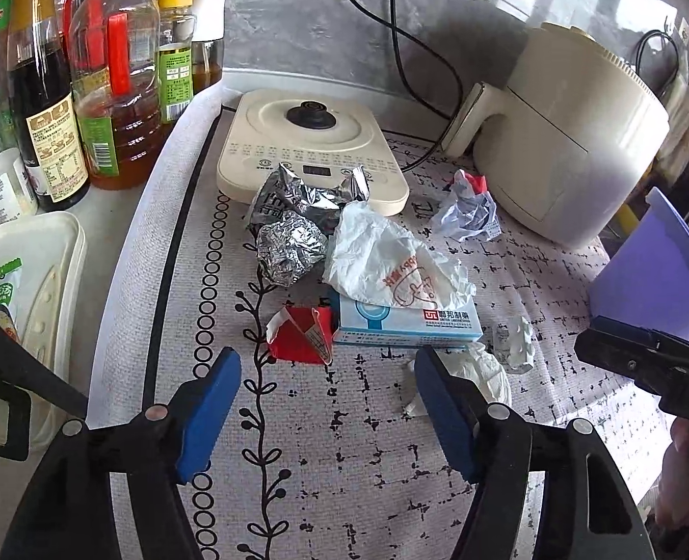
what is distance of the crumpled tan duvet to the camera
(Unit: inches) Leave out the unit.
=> not in frame
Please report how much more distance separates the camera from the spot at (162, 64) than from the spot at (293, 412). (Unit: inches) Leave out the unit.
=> 1.8
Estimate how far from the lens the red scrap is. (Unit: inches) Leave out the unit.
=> 6.9
